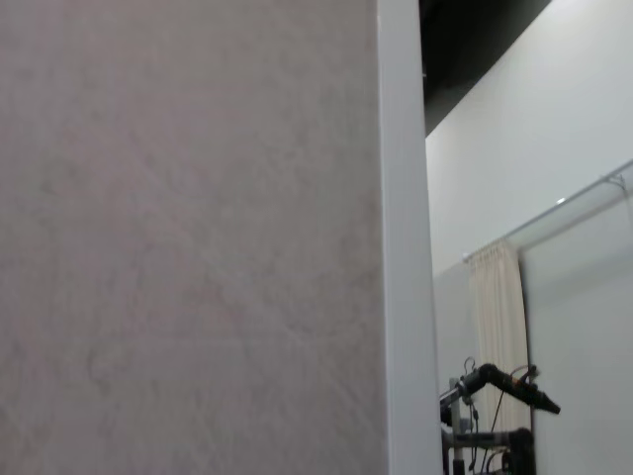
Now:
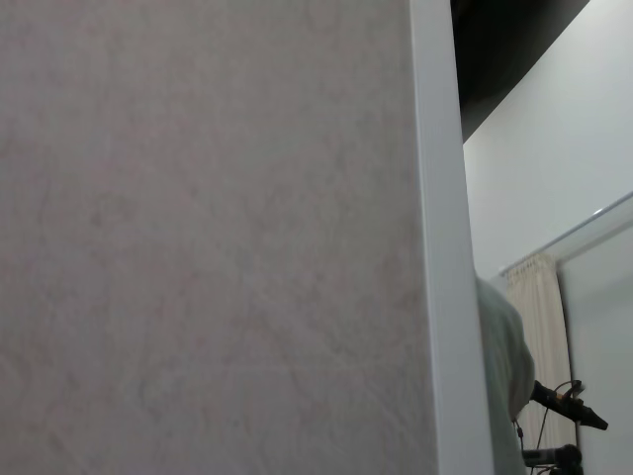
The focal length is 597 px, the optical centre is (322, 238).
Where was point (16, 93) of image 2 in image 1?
out of view
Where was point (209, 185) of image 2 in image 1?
[166, 156]
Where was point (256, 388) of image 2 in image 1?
[209, 362]
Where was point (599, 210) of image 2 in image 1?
[563, 199]
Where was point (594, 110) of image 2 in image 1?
[562, 101]
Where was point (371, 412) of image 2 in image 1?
[323, 388]
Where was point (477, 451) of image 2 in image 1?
[426, 428]
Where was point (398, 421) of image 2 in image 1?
[350, 397]
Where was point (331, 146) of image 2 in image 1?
[294, 122]
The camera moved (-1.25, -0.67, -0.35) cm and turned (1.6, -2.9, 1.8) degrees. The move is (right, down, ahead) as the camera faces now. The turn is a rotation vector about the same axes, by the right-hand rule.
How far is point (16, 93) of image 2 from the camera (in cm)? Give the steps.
In image 1: out of view, so can't triangulate
Estimated depth ≈ 68.9 cm
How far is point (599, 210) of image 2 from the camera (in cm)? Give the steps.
In image 1: (563, 199)
Lens distortion: small
Corrected for the turn = (563, 199) rotated by (-1.6, 2.9, -1.8) degrees = (597, 207)
Parallax in y = 207 − 210 = -3 px, too small to triangulate
Estimated depth ≈ 342.9 cm
